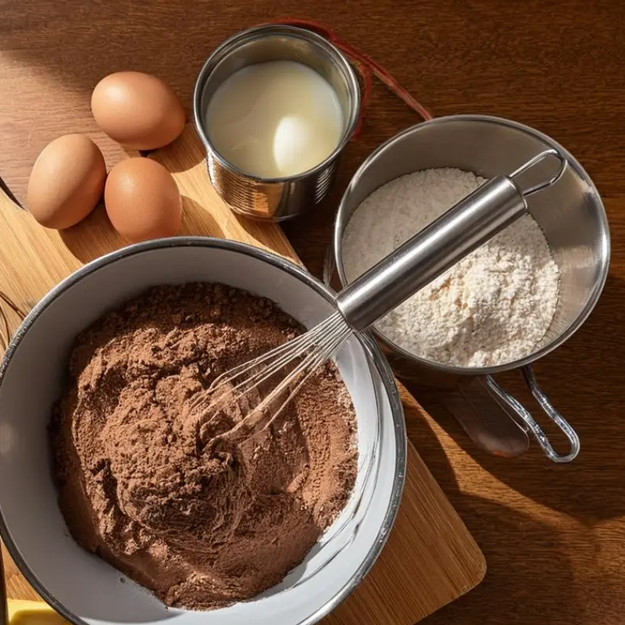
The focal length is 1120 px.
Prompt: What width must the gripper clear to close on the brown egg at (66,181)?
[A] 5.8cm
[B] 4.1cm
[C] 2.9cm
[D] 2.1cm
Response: [B]

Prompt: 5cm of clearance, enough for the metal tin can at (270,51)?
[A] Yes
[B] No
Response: [B]

